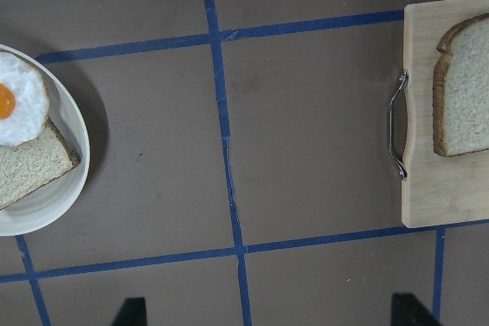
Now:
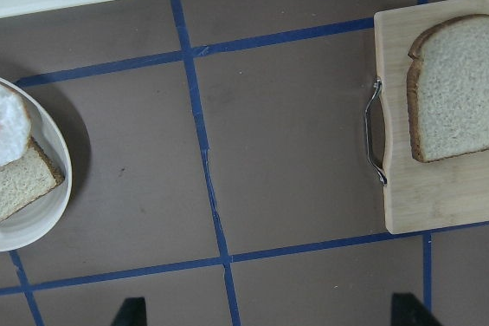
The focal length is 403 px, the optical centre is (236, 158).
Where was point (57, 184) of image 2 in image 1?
[73, 166]
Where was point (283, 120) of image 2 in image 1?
[307, 109]
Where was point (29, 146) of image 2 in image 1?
[46, 125]
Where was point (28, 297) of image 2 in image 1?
[33, 285]
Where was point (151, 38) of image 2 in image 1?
[178, 19]
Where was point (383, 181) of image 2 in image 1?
[403, 175]
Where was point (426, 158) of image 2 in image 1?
[448, 152]
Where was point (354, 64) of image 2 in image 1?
[381, 56]
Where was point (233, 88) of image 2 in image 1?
[259, 74]
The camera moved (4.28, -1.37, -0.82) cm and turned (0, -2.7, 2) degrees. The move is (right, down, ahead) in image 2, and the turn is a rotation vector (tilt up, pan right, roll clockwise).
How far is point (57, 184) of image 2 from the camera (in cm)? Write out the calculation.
Same point in image 1: (73, 166)
Lens distortion: small
Without the rotation = (73, 166) rotated by (0, 2.7, -2) degrees = (95, 171)
Parallax in x = 95 - 57 = 38 px
Pixels from centre = 95 - 236 = -141 px
Depth = (focal length * move right - pixels from centre * move ahead) / parallax = (403 * 4.28 - (-141) * (-0.82)) / 38 = (1724.84 - 115.62) / 38 = 1609.22 / 38 = 42.3 cm
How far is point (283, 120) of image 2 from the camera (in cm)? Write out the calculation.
Same point in image 1: (307, 109)
Lens distortion: small
Without the rotation = (307, 109) rotated by (0, 2.7, -2) degrees = (325, 106)
Parallax in x = 325 - 283 = 42 px
Pixels from centre = 325 - 236 = 89 px
Depth = (focal length * move right - pixels from centre * move ahead) / parallax = (403 * 4.28 - 89 * (-0.82)) / 42 = (1724.84 - (-72.98)) / 42 = 1797.82 / 42 = 42.8 cm
